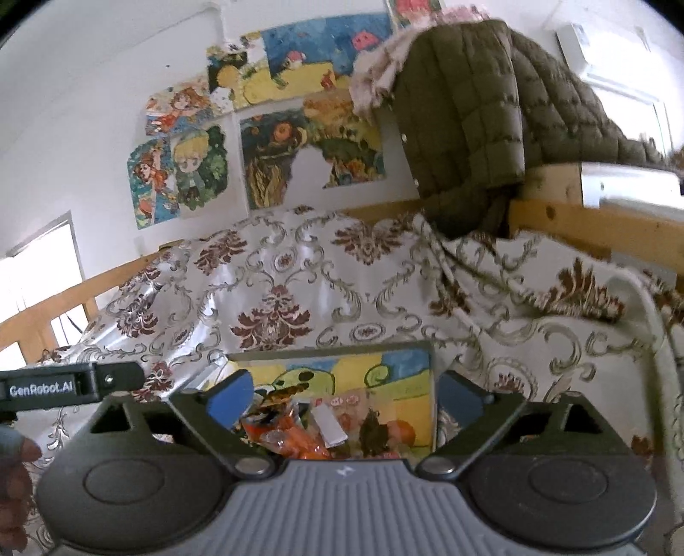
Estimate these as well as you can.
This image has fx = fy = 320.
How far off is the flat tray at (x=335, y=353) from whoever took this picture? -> 47.7 centimetres
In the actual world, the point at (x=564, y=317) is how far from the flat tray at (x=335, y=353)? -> 32.7 centimetres
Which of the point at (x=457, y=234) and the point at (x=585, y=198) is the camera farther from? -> the point at (x=457, y=234)
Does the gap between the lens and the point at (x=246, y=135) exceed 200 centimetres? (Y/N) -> N
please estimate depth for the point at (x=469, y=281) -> 56.3 centimetres
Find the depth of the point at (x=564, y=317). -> 31.2 centimetres
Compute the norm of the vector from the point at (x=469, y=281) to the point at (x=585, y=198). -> 27.4 centimetres
